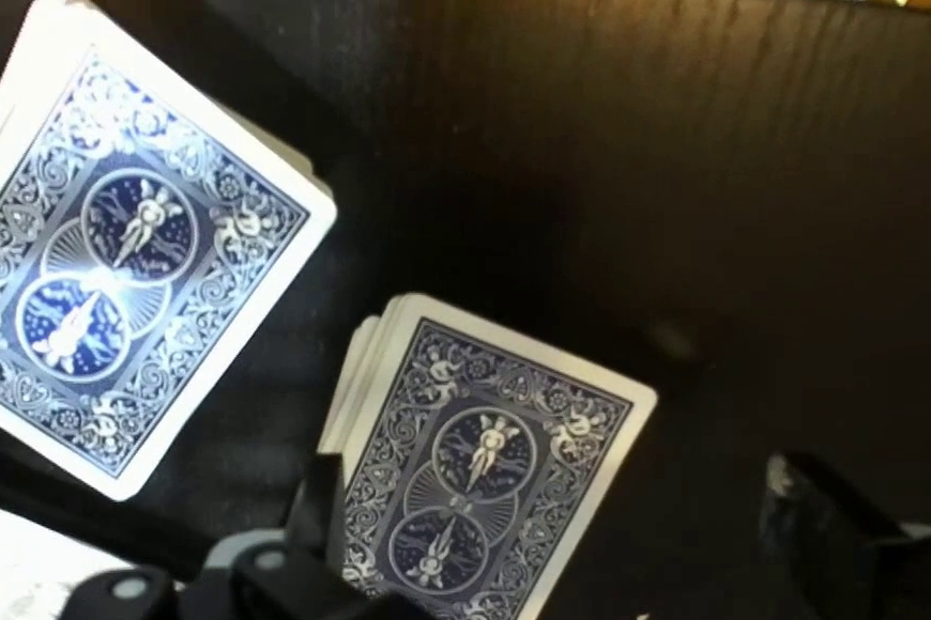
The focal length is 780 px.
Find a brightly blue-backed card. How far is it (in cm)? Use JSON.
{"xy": [120, 260], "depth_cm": 17.2}
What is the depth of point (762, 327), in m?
0.18
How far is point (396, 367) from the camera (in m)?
0.18
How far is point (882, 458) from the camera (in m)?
0.19
